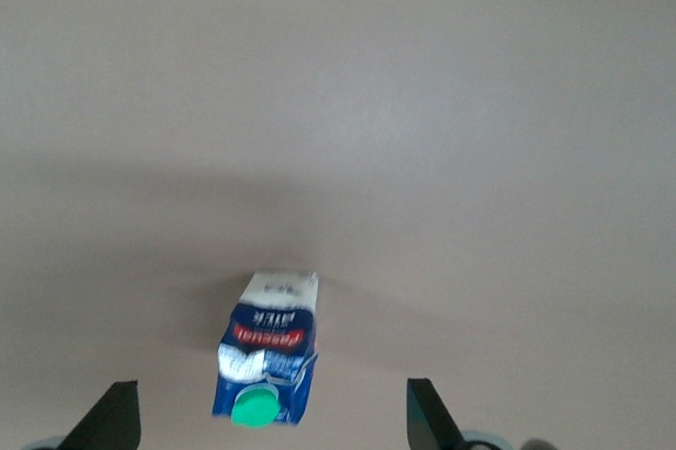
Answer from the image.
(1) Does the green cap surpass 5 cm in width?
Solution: no
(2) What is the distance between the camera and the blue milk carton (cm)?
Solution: 33.1 cm
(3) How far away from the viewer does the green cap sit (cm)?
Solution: 33.1 cm
